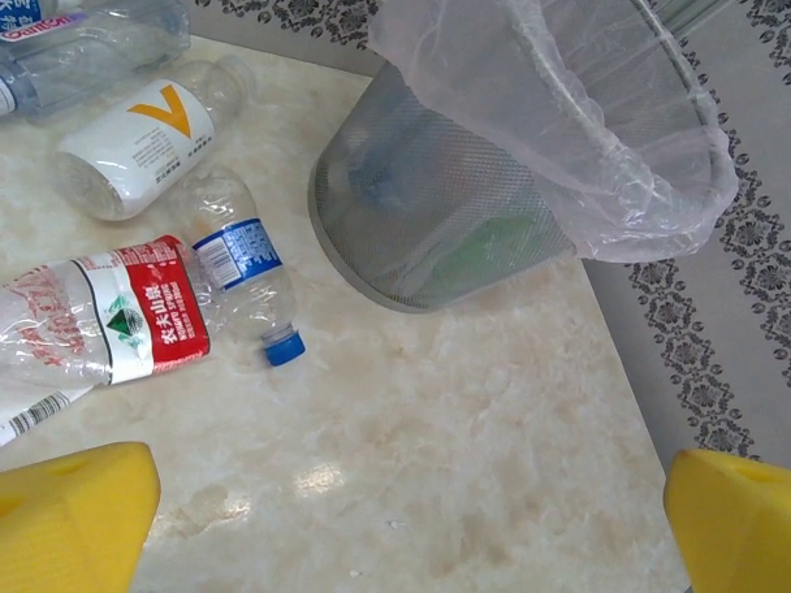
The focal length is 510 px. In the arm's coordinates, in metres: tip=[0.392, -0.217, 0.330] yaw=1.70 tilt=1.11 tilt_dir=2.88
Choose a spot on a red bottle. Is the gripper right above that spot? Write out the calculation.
Red bottle: pixel (124, 327)
Spot straight below the gripper: (103, 541)
Error right in the picture ≈ -0.030 m, after correcting for the viewing angle (in raw pixels, the point is right of the landing spot)
Error up in the picture ≈ 0.113 m
Picture right, in the arm's axes = (cos(yaw), sin(yaw)) = (cos(1.70), sin(1.70)) = (-0.129, 0.992)
Picture up, in the arm's axes = (-sin(yaw), cos(yaw)) = (-0.992, -0.129)
Move = error right × picture right + error up × picture up = -0.030 × (-0.129, 0.992) + 0.113 × (-0.992, -0.129) = (-0.108, -0.044) m
Goal = tip + move = (0.392, -0.217) + (-0.108, -0.044) = (0.284, -0.261) m
Length of the move = √((-0.108)² + (-0.044)²) = 0.117 m
Lined up (within 0.02 m)? 0.117 ≥ 0.02, so no
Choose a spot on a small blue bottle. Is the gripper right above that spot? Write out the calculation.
Small blue bottle: pixel (241, 262)
Spot straight below the gripper: (103, 541)
Error right in the picture ≈ 0.033 m
Error up in the picture ≈ 0.185 m
Picture right, in the arm's axes = (cos(yaw), sin(yaw)) = (cos(1.70), sin(1.70)) = (-0.129, 0.992)
Picture up, in the arm's axes = (-sin(yaw), cos(yaw)) = (-0.992, -0.129)
Move = error right × picture right + error up × picture up = 0.033 × (-0.129, 0.992) + 0.185 × (-0.992, -0.129) = (-0.188, 0.009) m
Goal = tip + move = (0.392, -0.217) + (-0.188, 0.009) = (0.204, -0.208) m
Length of the move = √((-0.188)² + 0.009²) = 0.188 m
Lined up (within 0.02 m)? 0.188 ≥ 0.02, so no
